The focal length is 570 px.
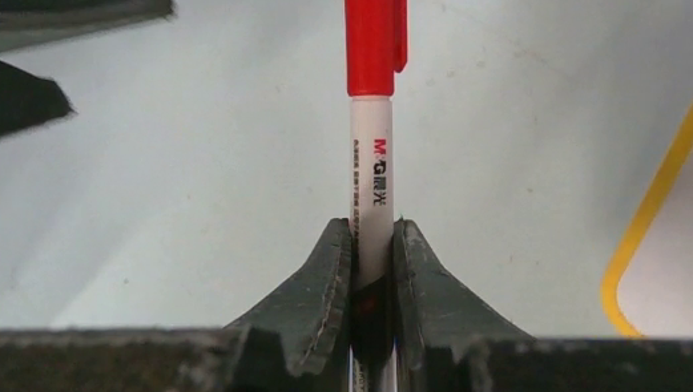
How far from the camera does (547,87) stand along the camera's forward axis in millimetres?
267

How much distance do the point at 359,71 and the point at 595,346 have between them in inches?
3.38

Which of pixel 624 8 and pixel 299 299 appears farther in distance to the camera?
pixel 624 8

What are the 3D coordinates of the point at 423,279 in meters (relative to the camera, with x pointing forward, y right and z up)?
(0.100, 0.014, -0.015)

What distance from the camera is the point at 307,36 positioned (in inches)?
12.04

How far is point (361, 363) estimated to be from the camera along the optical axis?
0.396 feet

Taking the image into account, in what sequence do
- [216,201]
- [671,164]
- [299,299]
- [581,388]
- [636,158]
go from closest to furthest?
[581,388], [299,299], [671,164], [636,158], [216,201]

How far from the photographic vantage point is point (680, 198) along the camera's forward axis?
0.18 m

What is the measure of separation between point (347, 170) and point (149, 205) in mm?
107

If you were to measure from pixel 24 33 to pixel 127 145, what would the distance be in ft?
0.68

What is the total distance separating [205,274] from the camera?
0.940 ft

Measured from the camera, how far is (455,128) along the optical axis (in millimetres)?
273

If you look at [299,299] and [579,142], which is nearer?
[299,299]

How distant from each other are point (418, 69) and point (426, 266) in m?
0.20

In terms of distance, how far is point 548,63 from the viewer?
26.9 cm

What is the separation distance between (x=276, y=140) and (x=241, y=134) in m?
0.02

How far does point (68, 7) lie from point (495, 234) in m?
0.19

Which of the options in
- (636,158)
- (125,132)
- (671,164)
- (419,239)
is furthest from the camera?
(125,132)

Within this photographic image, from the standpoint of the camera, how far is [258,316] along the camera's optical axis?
0.279 feet

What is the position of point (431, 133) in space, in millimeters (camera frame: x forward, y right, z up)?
(275, 42, 30)

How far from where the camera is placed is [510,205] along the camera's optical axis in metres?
0.26

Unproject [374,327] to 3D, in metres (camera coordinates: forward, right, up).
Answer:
(0.122, 0.006, -0.028)

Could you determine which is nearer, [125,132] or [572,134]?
[572,134]
